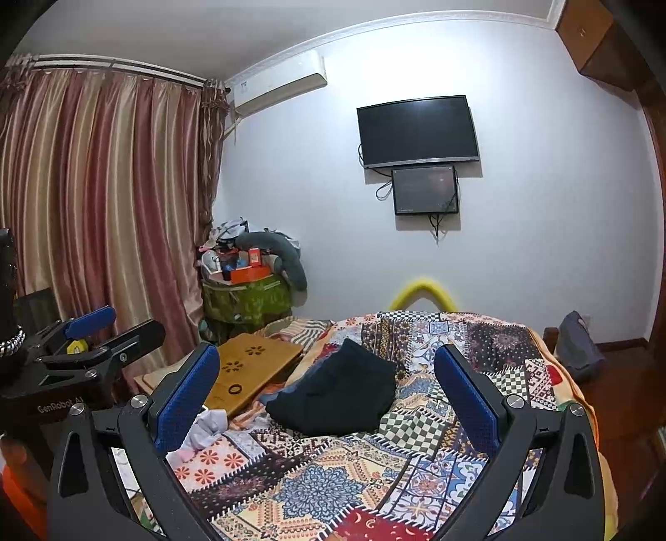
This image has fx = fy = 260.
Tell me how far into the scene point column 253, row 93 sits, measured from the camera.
about 1647 millimeters
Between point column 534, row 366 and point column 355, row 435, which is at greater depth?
point column 534, row 366
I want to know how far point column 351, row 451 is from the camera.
about 368 millimeters
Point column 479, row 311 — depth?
about 1439 millimeters
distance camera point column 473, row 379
about 82 millimeters
